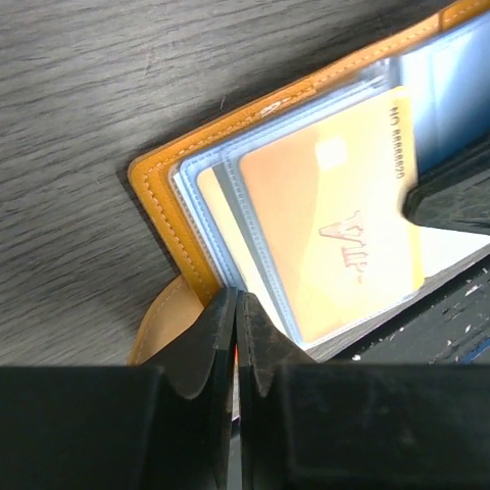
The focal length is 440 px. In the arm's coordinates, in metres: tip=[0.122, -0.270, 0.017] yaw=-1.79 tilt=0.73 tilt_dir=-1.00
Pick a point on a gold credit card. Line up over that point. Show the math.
Gold credit card: at (329, 179)
Where the gripper would land: (221, 292)
Gap right in the image ≈ 0.031 m
Gap up in the image ≈ 0.040 m
Image right, in the arm's axes = (cos(yaw), sin(yaw)) = (cos(-1.79), sin(-1.79)) = (-0.217, -0.976)
Image up, in the arm's axes = (-sin(yaw), cos(yaw)) = (0.976, -0.217)
Move = gap right × image right + gap up × image up = 0.031 × (-0.217, -0.976) + 0.040 × (0.976, -0.217) = (0.032, -0.039) m
Target = tip + move = (0.122, -0.270) + (0.032, -0.039) = (0.154, -0.309) m
Length of the move = √(0.032² + (-0.039)²) = 0.050 m
Already lined up (within 0.02 m)? 0.050 ≥ 0.02, so no
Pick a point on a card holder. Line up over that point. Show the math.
Card holder: at (152, 167)
Where the gripper would land: (221, 292)
Gap right in the image ≈ -0.023 m
Gap up in the image ≈ 0.047 m
Image right, in the arm's axes = (cos(yaw), sin(yaw)) = (cos(-1.79), sin(-1.79)) = (-0.217, -0.976)
Image up, in the arm's axes = (-sin(yaw), cos(yaw)) = (0.976, -0.217)
Move = gap right × image right + gap up × image up = -0.023 × (-0.217, -0.976) + 0.047 × (0.976, -0.217) = (0.051, 0.012) m
Target = tip + move = (0.122, -0.270) + (0.051, 0.012) = (0.173, -0.258) m
Length of the move = √(0.051² + 0.012²) = 0.052 m
Already lined up (within 0.02 m)? 0.052 ≥ 0.02, so no
